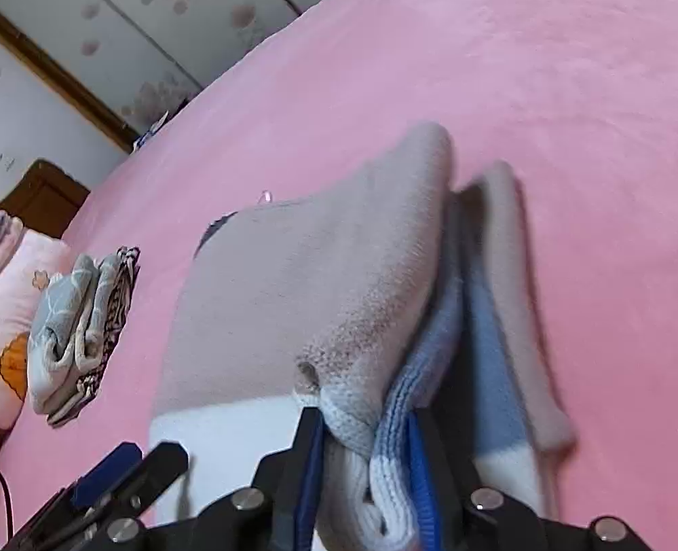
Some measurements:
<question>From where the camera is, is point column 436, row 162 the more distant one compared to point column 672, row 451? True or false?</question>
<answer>true</answer>
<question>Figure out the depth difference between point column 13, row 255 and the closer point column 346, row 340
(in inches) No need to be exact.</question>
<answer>33</answer>
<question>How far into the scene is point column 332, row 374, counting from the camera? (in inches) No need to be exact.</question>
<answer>5</answer>
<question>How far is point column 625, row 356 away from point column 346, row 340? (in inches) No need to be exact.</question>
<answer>5</answer>
